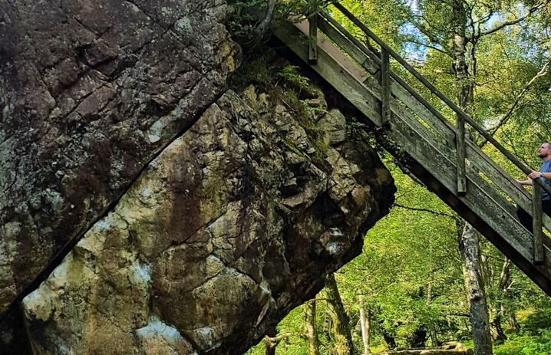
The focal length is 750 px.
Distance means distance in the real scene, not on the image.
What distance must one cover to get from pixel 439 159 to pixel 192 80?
5.05m

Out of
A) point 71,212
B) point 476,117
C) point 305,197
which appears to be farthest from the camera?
point 476,117

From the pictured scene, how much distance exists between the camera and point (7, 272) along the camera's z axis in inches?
436

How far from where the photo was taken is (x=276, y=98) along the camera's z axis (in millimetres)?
14433

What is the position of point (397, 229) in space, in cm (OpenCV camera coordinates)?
(484, 208, 3035)

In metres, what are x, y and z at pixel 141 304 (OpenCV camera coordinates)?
(-2.09, 1.97, 11.55)

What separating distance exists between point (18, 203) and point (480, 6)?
1833 cm

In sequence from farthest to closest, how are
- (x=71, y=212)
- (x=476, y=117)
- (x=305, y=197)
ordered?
1. (x=476, y=117)
2. (x=305, y=197)
3. (x=71, y=212)

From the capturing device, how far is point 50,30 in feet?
38.9

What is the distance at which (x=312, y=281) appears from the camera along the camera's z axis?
14445 mm

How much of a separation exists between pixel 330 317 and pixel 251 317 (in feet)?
82.1

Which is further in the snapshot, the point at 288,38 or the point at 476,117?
the point at 476,117

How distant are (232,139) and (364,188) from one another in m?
3.24

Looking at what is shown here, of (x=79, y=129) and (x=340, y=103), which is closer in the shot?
(x=79, y=129)

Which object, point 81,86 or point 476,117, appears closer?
point 81,86

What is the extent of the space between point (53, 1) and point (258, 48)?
4.26 metres

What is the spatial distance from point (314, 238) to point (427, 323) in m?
22.7

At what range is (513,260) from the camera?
1456 cm

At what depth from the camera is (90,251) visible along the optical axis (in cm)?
1144

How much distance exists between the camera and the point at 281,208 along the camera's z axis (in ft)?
43.9

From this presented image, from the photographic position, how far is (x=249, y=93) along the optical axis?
46.4 feet

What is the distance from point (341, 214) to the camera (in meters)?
14.3

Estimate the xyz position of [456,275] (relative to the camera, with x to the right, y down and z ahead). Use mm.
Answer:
(8206, 4454, 34615)
